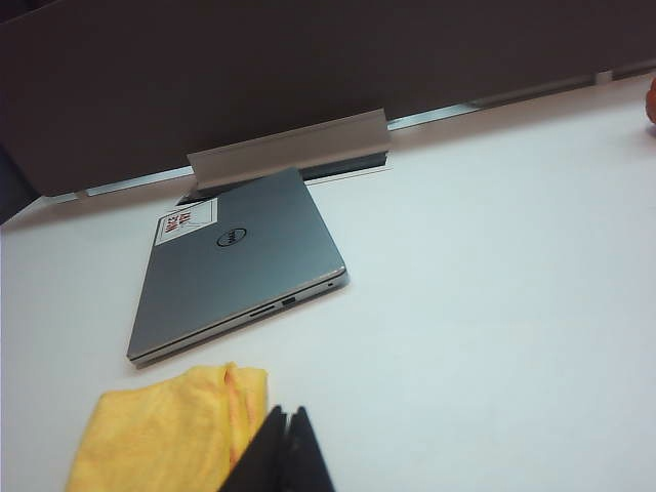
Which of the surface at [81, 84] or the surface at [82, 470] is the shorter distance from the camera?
The surface at [82, 470]

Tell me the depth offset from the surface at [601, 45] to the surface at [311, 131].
Approximately 127 mm

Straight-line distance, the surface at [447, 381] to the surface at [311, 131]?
Approximately 534 mm

